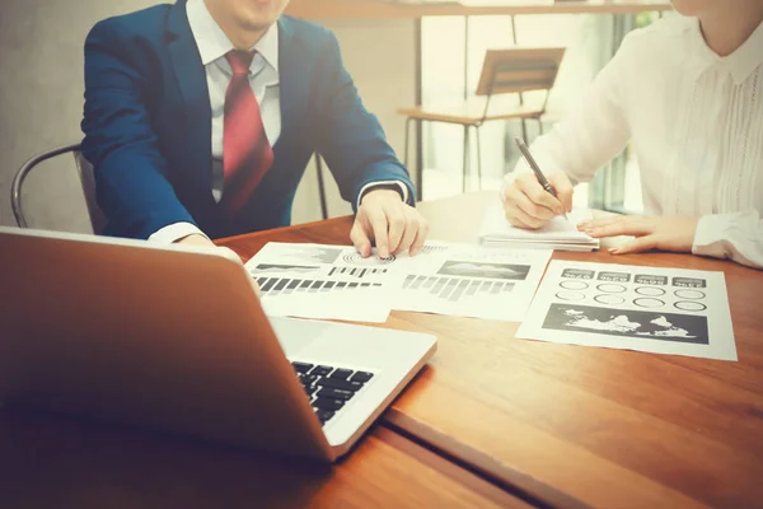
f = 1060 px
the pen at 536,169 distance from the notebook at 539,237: 12 cm
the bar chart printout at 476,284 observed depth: 146 cm
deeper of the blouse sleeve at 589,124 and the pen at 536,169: The blouse sleeve
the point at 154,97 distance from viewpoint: 198 cm
